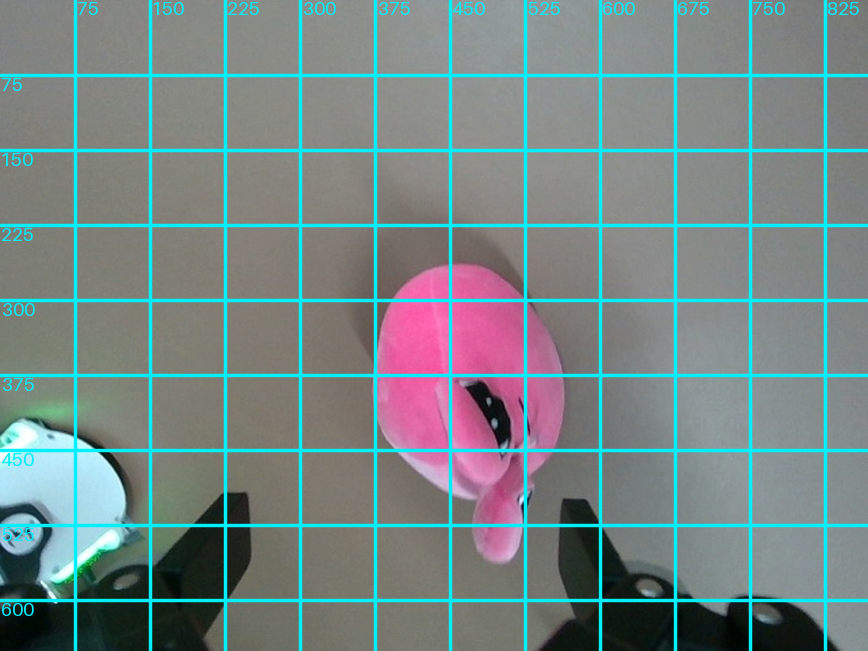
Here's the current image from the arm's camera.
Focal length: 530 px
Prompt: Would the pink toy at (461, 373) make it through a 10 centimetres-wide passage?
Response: no

